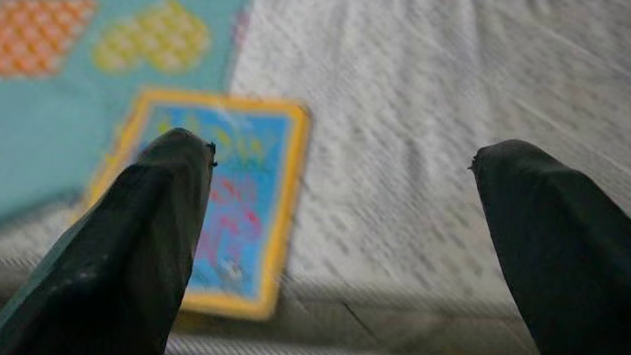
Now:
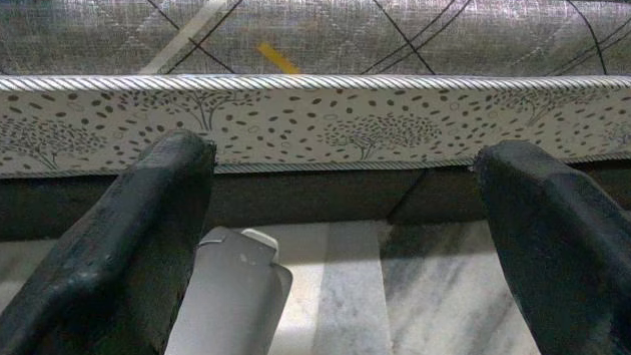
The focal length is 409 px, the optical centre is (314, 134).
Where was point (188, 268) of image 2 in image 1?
on the gripper
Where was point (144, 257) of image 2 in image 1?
on the gripper
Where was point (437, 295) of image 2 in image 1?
out of view
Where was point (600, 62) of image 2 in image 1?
out of view
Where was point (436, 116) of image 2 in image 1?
out of view
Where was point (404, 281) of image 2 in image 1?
out of view
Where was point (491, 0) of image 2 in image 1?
out of view
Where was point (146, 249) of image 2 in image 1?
on the gripper
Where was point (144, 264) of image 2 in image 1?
on the gripper
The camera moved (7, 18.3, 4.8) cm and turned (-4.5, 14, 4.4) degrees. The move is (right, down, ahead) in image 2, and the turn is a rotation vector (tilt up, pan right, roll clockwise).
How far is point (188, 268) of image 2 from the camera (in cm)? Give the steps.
In image 1: it moves with the camera, so can't triangulate
Depth: about 8.6 cm
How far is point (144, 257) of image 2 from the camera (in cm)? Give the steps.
In image 1: it moves with the camera, so can't triangulate
Depth: about 6.2 cm
